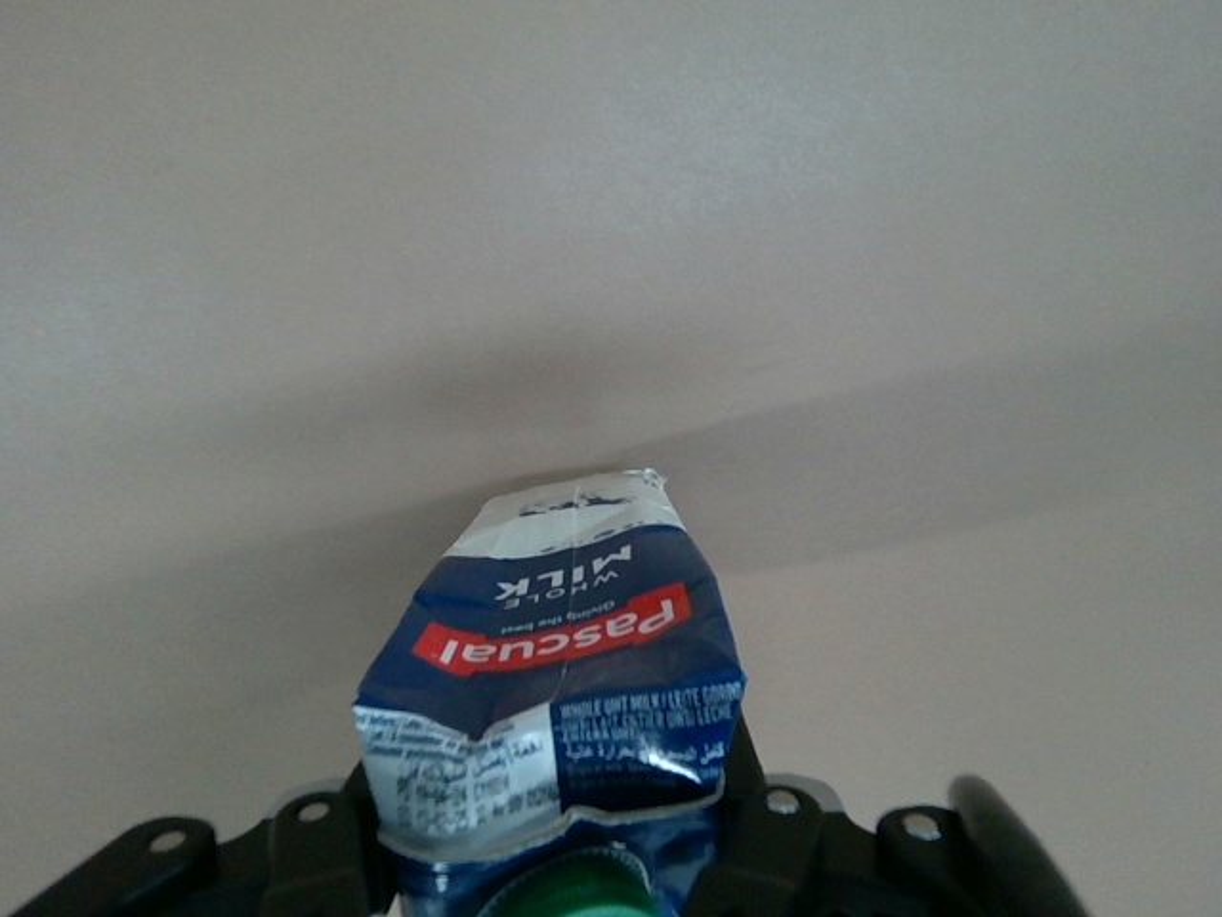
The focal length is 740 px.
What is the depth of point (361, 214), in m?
0.33
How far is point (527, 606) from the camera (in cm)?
17.0
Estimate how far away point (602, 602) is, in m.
0.17
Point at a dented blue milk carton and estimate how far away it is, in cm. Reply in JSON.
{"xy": [548, 698], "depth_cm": 12.3}
